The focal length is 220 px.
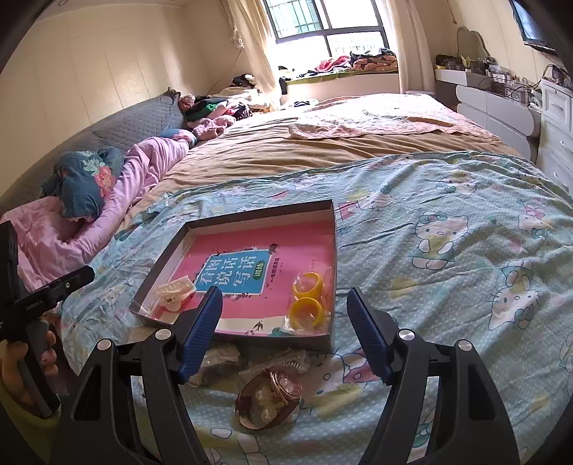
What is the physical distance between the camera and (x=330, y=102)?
1.313m

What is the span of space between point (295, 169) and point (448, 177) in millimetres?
391

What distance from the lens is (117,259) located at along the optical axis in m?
0.480

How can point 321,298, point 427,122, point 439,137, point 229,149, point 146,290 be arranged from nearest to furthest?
1. point 321,298
2. point 146,290
3. point 439,137
4. point 427,122
5. point 229,149

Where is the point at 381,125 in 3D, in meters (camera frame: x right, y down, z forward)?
(0.363, -0.416, 0.695)

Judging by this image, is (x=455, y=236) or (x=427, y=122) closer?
(x=455, y=236)

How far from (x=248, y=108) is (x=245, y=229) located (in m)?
2.057

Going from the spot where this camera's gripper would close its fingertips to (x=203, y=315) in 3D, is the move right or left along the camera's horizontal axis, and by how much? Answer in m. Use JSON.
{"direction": "left", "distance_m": 0.039}

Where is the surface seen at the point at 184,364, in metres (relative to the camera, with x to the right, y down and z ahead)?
(-0.037, 0.047, 0.064)

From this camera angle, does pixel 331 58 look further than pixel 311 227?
Yes

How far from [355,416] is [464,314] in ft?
0.517

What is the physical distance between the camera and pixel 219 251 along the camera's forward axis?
379 mm

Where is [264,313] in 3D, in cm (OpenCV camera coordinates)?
(-2.5, 9.6, 25.8)

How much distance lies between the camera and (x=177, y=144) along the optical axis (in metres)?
1.145

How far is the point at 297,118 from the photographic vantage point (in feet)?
3.776

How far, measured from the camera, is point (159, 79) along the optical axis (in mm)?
1666

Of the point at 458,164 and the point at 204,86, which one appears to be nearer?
the point at 458,164

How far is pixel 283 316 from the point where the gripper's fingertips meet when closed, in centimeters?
13.2

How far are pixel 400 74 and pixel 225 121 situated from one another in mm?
2025

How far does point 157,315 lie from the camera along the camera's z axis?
0.296 meters

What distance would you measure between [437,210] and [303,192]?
27.1 centimetres

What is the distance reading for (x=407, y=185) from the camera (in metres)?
0.370

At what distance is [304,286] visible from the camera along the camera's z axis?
0.864 ft

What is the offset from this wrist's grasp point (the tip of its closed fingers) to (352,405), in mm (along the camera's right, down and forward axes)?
(60, 117, 18)

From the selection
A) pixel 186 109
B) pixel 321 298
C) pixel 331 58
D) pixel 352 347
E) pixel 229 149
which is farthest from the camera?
pixel 331 58

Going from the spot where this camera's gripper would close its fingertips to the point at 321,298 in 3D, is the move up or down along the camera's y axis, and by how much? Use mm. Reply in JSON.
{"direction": "down", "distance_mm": 35}

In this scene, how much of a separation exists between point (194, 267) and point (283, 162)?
416 mm
